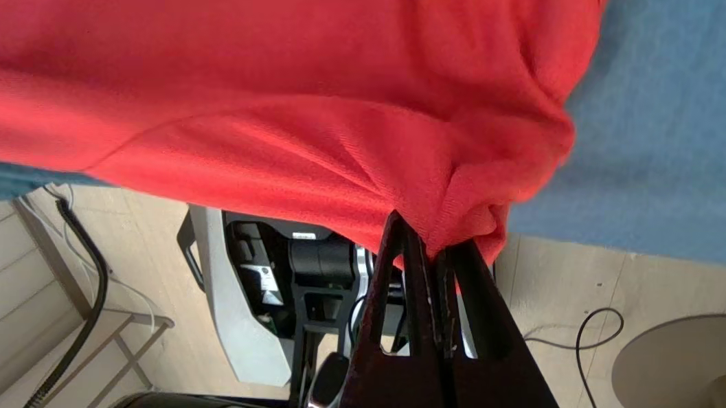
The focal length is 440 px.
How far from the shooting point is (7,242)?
1301 mm

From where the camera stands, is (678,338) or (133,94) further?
(678,338)

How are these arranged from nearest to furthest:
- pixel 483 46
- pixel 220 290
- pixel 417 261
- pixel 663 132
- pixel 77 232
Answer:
pixel 417 261
pixel 483 46
pixel 663 132
pixel 220 290
pixel 77 232

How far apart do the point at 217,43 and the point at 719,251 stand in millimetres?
253

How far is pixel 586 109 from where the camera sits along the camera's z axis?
0.18m

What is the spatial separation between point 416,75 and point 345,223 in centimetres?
5.7

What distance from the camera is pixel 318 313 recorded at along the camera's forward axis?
819mm

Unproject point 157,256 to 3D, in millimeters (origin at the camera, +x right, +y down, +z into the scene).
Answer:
(-586, 151, 1282)

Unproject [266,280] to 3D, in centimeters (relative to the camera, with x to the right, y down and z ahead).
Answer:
(-18.6, 14.9, 86.0)

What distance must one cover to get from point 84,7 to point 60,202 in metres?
1.32

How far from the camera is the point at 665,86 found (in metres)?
0.16

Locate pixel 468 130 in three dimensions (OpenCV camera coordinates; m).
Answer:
(0.033, -0.023, 0.138)

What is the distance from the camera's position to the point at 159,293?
1382mm

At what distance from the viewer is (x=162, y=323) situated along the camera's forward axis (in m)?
1.45

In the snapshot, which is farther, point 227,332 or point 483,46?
point 227,332

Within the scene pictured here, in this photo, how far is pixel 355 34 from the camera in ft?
0.51

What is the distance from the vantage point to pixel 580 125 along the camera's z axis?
18.1 centimetres

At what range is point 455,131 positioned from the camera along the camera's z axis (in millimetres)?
136

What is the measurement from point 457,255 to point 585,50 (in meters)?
0.08

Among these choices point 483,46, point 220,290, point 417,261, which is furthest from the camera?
point 220,290

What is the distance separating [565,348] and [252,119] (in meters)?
1.02

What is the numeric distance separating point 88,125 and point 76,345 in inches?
54.13

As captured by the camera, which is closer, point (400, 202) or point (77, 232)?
point (400, 202)
